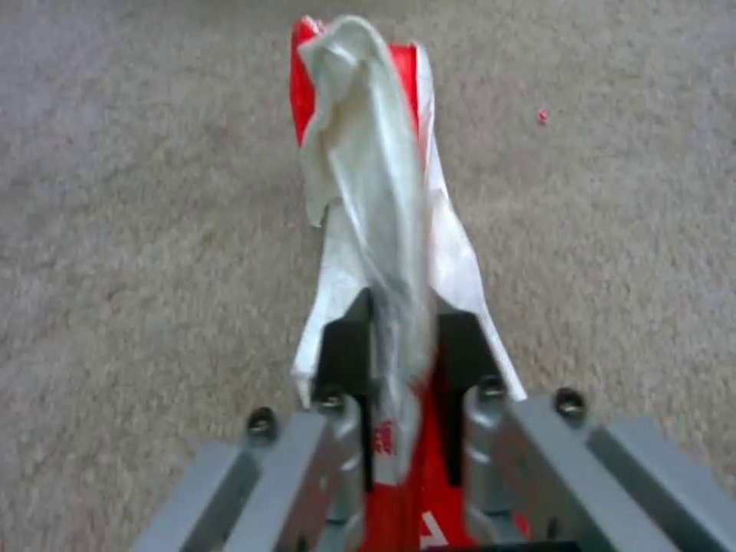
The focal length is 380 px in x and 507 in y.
**Question:** hey which is further back, the spot at pixel (x=67, y=112) or the spot at pixel (x=193, y=360)
**Answer:** the spot at pixel (x=67, y=112)

**Question:** Give me the depth of the spot at pixel (x=81, y=298).
**Answer:** about 140 millimetres

**Question:** Kindly provide the distance between the spot at pixel (x=585, y=172) and the spot at pixel (x=67, y=112).
**Answer:** about 247 millimetres

**Question:** What's the distance between the spot at pixel (x=248, y=182) and the spot at pixel (x=78, y=79)?
**Answer:** about 106 millimetres

